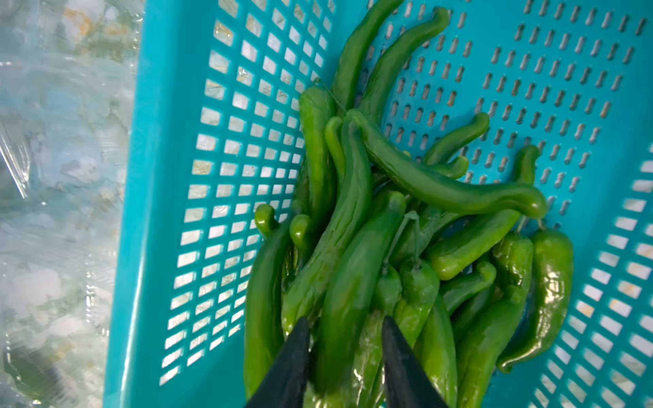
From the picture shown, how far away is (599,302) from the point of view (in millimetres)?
143

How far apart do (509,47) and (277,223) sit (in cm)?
18.0

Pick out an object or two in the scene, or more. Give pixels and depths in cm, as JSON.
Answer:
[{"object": "teal basket", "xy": [158, 177], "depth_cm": 8.5}]

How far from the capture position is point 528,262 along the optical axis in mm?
135

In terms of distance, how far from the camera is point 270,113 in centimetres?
12.7

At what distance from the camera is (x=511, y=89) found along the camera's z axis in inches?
5.90

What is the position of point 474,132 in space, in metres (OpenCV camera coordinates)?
(0.088, -0.041, 0.147)

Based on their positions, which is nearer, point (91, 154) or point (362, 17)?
point (362, 17)

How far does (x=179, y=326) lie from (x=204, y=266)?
0.098 ft

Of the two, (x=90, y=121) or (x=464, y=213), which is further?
(x=90, y=121)

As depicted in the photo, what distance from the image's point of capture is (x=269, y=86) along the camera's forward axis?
0.120m

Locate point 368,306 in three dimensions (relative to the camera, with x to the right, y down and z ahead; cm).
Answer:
(1.2, 3.8, 8.7)

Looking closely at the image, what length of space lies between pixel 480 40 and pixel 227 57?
0.156m

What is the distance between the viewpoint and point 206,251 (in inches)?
4.54

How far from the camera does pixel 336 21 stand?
15.3 cm

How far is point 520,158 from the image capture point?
0.492 feet

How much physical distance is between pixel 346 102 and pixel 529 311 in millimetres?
179

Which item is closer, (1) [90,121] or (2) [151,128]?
(2) [151,128]
